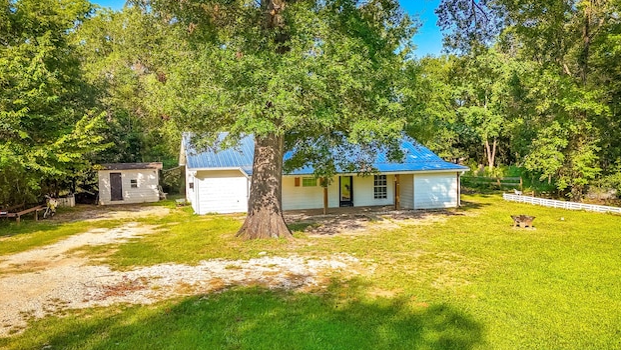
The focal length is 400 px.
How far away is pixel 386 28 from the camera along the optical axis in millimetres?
12173

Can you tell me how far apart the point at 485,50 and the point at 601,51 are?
36.0 ft

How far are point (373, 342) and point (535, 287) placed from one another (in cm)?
407

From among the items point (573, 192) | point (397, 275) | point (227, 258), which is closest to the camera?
point (397, 275)

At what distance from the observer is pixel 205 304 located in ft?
22.6

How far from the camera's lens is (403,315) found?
6329 mm

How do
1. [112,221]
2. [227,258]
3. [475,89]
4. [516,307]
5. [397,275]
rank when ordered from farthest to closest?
[475,89] → [112,221] → [227,258] → [397,275] → [516,307]

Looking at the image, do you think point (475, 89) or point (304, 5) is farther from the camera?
point (475, 89)

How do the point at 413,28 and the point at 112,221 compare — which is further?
the point at 112,221

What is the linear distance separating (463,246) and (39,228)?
15.4 meters

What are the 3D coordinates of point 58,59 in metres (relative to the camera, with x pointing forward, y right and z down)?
(19.13, -12.10, -5.54)

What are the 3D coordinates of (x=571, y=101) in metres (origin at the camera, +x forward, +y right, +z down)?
(18.79, 12.23, -3.44)

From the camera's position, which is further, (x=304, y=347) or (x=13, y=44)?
(x=13, y=44)

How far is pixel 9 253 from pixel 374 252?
10163mm

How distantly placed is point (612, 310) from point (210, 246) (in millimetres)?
9411

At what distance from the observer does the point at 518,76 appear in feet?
95.4

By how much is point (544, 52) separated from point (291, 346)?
20583 millimetres

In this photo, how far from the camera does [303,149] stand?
14356 mm

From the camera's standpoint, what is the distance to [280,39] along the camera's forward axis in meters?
11.1

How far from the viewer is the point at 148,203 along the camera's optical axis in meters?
24.4

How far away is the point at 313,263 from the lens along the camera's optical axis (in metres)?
9.74

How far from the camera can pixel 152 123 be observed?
32.0 metres

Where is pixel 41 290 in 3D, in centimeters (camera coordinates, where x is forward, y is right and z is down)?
(776, -523, 224)
